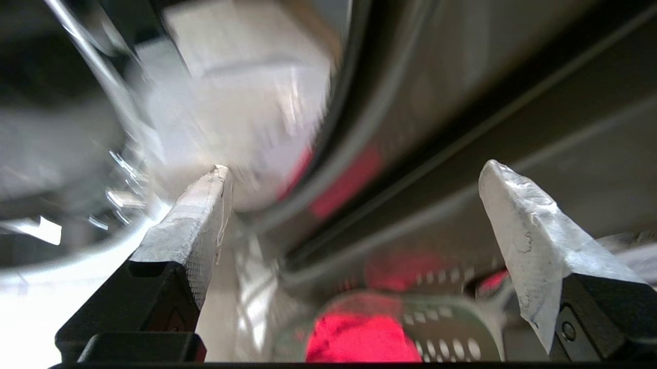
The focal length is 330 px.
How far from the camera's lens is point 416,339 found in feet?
1.72

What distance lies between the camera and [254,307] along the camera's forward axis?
2.092 ft

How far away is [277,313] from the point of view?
64.6 cm

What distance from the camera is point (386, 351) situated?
1.689 feet

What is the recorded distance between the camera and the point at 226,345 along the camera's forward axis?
599 mm

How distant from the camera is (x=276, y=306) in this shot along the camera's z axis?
65.0 centimetres

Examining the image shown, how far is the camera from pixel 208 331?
1.931ft

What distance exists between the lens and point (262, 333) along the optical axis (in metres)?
0.63
